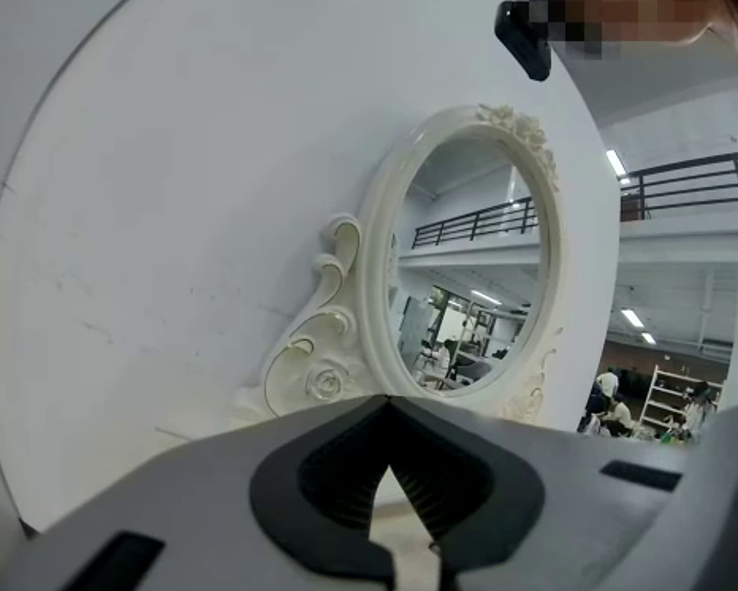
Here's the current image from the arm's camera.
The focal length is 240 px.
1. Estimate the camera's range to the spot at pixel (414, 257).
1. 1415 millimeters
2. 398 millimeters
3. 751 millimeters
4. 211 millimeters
2. 398 millimeters
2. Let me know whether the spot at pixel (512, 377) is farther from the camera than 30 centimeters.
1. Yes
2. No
1. Yes
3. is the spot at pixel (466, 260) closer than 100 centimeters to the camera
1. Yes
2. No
1. Yes
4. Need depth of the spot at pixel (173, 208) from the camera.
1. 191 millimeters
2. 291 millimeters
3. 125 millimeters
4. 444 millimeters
2. 291 millimeters
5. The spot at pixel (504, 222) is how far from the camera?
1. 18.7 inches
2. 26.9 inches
1. 18.7 inches
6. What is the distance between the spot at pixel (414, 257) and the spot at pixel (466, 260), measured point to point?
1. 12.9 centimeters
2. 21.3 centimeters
1. 12.9 centimeters
